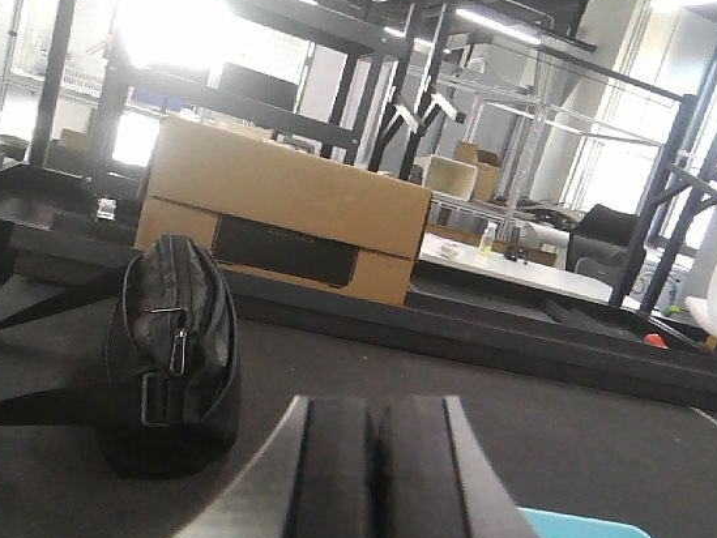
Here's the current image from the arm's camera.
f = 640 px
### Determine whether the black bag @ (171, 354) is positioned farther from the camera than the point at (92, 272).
no

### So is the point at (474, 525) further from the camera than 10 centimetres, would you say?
no

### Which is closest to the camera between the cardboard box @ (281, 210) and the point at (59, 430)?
the point at (59, 430)

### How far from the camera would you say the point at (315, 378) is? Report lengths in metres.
0.939 metres

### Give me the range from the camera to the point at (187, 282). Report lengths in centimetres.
68.8 centimetres

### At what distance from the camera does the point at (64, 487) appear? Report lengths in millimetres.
554 millimetres

